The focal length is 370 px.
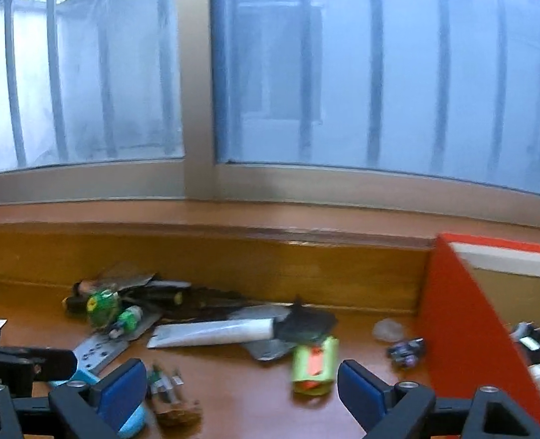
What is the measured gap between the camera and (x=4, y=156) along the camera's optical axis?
668 millimetres

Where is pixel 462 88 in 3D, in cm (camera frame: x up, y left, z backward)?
(21.2, -29.6, -49.3)

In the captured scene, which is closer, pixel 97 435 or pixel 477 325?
pixel 97 435

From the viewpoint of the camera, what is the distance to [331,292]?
422 millimetres

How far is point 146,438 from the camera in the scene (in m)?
0.249

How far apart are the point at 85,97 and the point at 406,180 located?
1.892 feet

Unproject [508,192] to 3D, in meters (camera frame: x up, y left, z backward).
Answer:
(0.052, -0.349, -0.463)

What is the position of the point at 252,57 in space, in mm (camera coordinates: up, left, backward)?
(224, 20, -476)

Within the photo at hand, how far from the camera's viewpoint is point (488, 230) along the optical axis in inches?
17.34

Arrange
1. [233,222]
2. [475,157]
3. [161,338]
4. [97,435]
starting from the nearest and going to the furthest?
[97,435] < [161,338] < [233,222] < [475,157]

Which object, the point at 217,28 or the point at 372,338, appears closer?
the point at 372,338

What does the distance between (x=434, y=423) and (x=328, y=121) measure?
473 millimetres

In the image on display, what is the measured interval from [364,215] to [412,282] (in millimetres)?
106

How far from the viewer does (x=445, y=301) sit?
317mm

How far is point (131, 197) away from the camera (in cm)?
54.4

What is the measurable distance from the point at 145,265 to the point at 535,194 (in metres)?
0.568

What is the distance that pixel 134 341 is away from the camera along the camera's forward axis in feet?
1.197

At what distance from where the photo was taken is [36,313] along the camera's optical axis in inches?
15.88

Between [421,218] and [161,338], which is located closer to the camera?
[161,338]

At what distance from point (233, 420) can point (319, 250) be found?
8.10 inches

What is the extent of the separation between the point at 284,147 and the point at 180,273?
227 mm

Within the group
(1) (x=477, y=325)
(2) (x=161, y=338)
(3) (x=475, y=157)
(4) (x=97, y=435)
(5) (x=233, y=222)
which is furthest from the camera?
(3) (x=475, y=157)

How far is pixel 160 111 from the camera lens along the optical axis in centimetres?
61.8
